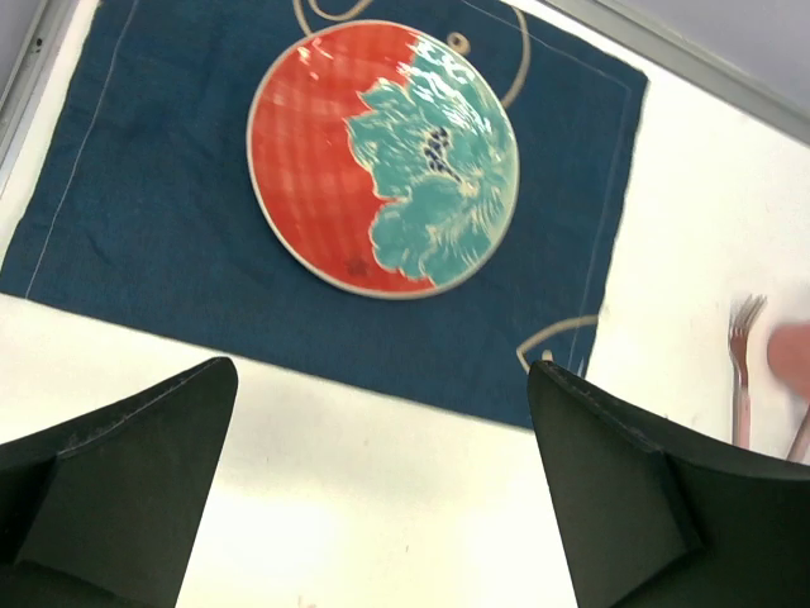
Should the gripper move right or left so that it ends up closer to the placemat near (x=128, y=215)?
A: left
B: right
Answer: A
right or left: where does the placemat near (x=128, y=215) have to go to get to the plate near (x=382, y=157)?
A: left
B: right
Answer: B
